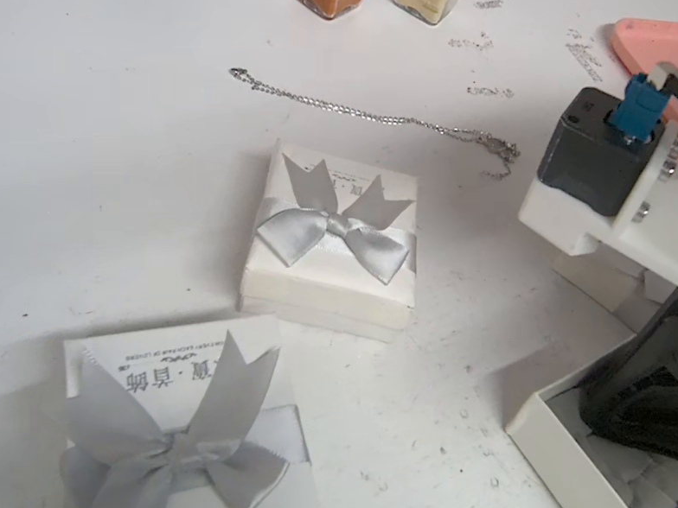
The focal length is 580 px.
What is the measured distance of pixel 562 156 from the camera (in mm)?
193

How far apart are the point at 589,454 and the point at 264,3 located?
1.095ft

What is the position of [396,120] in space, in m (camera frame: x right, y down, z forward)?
(0.037, -0.081, 0.366)

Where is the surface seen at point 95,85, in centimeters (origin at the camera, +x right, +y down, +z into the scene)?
(-13.4, -8.9, 32.5)

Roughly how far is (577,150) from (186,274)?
0.572 feet

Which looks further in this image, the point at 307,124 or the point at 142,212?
the point at 307,124

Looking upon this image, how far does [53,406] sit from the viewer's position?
0.744 ft

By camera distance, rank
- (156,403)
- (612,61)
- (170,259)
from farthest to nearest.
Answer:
1. (612,61)
2. (170,259)
3. (156,403)

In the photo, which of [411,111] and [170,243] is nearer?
[170,243]

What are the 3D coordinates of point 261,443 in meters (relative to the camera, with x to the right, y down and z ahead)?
(-0.025, 0.058, 0.198)

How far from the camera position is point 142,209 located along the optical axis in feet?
0.94

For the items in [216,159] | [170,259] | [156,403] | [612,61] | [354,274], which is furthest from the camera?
[612,61]

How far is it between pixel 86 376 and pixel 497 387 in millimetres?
178

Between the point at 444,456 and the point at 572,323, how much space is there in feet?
0.36

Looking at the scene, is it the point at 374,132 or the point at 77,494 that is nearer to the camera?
the point at 77,494

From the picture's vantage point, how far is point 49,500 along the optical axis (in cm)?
21.0

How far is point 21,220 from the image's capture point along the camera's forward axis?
268 mm

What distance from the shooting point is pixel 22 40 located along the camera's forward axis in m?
0.33

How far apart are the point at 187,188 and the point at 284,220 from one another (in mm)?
77

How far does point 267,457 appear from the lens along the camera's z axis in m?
0.19

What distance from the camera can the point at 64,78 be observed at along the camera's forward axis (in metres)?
0.32

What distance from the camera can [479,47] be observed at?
1.443ft

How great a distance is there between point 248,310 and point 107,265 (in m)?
0.07
